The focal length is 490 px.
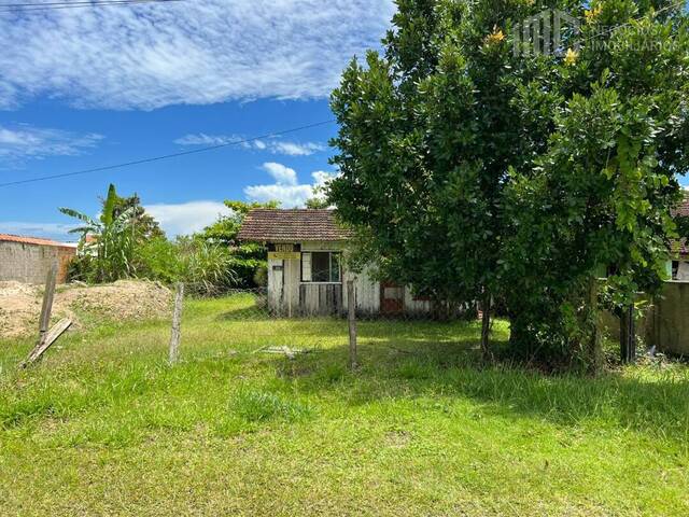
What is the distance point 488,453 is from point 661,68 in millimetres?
5209

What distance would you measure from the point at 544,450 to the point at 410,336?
281 inches

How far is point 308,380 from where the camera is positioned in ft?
21.7

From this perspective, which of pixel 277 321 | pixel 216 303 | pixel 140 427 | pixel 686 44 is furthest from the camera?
pixel 216 303

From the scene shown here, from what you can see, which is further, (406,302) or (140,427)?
(406,302)

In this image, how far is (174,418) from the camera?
508 cm

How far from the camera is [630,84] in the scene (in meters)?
6.27

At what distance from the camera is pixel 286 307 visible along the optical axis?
15500 millimetres

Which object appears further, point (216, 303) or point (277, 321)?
point (216, 303)

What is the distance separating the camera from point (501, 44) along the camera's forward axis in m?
6.58

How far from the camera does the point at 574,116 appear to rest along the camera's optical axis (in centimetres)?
559

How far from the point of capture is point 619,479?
3873mm

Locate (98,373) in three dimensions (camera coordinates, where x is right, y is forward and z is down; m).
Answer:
(-3.23, 6.45, 1.51)

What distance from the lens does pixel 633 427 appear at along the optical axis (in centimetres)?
490

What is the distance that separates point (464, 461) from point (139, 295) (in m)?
13.6

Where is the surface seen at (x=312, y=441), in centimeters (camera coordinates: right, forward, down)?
(-30, 466, 173)

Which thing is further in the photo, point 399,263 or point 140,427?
point 399,263

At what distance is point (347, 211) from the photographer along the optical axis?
26.3ft

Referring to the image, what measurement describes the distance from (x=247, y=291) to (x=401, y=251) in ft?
50.1

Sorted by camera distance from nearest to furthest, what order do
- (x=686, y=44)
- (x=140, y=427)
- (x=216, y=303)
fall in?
(x=140, y=427) < (x=686, y=44) < (x=216, y=303)

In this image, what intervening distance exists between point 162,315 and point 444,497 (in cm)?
1322

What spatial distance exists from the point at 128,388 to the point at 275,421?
6.67 ft

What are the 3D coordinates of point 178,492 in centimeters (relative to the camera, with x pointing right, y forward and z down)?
(-127, 373, 178)
